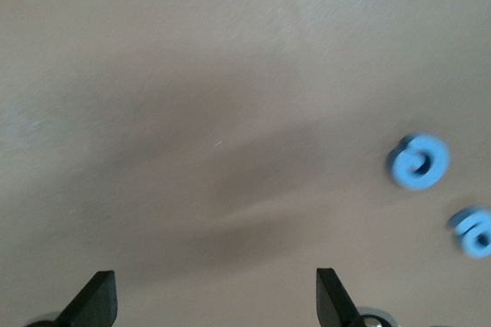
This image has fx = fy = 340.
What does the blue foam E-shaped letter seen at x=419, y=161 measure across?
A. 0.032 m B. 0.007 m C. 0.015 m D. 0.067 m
A.
